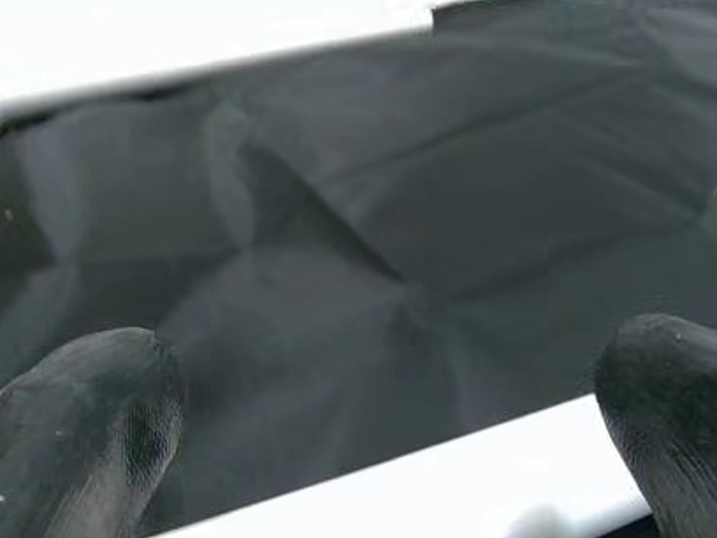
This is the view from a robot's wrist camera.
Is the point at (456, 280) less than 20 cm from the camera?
no
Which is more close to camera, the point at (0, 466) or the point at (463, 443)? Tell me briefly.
Looks like the point at (0, 466).
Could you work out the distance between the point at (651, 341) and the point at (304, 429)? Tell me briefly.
I get 16.4 cm.
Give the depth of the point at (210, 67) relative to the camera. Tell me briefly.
I'd say 60.3 cm.
